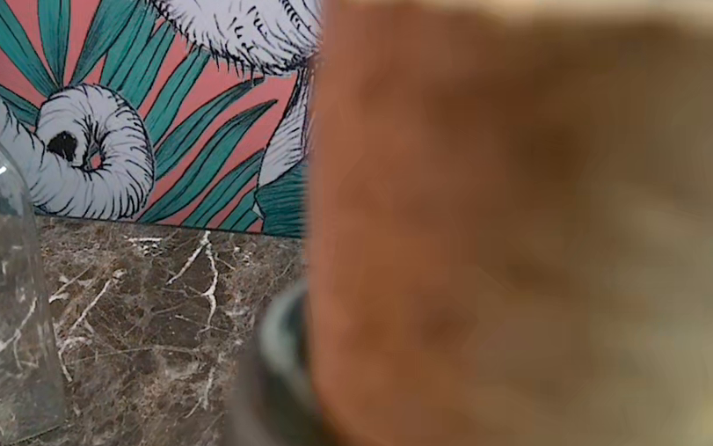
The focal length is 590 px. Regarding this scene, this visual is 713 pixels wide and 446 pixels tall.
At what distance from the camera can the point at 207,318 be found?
0.556 meters

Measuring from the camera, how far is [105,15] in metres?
0.669

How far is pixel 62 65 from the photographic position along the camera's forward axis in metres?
0.690

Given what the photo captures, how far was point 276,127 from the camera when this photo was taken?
0.734 m

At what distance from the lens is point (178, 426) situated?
436 mm

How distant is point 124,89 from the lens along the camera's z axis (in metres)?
0.706

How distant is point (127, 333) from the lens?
0.519 m

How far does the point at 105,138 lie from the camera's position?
2.396 feet

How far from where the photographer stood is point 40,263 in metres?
0.371
